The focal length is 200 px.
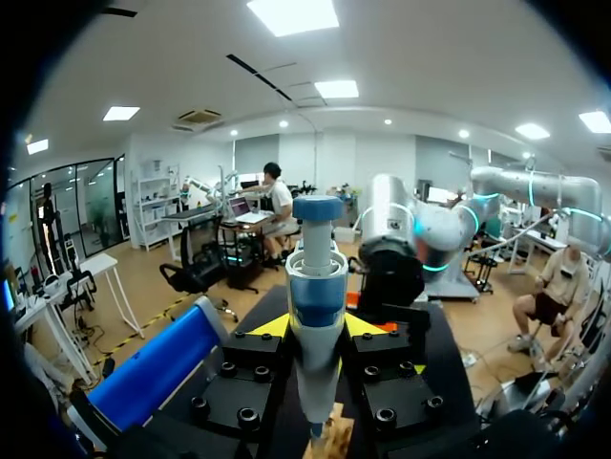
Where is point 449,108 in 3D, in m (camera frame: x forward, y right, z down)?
(2.374, 2.319, -2.235)

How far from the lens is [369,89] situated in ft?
7.885

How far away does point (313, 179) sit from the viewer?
17.841ft

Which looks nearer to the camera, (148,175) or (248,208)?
(248,208)

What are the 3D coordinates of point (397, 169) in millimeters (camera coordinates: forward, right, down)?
(4734, 2152, -1776)

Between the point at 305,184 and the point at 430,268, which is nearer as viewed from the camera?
the point at 430,268

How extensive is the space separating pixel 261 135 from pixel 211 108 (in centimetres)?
264.7

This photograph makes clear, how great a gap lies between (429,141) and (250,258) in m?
5.099

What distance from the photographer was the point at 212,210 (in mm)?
2904

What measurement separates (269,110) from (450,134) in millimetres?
4160

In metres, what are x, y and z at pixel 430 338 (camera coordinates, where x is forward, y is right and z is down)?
(0.498, 0.357, 0.308)

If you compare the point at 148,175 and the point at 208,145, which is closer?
the point at 148,175

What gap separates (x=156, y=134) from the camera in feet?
10.331

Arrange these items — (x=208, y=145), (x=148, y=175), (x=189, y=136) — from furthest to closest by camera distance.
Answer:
(x=208, y=145)
(x=189, y=136)
(x=148, y=175)

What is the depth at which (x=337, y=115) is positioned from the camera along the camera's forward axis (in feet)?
11.966

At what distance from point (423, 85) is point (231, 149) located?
19.417 feet

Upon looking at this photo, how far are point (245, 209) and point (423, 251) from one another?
7.490ft

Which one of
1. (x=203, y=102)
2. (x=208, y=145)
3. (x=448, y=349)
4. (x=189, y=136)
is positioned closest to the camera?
(x=448, y=349)

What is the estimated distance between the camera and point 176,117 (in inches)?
106.92

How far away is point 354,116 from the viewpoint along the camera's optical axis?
3600 mm

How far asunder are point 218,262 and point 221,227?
0.478 meters

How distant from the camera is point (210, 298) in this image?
6.302 ft

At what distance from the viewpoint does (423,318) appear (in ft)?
0.735
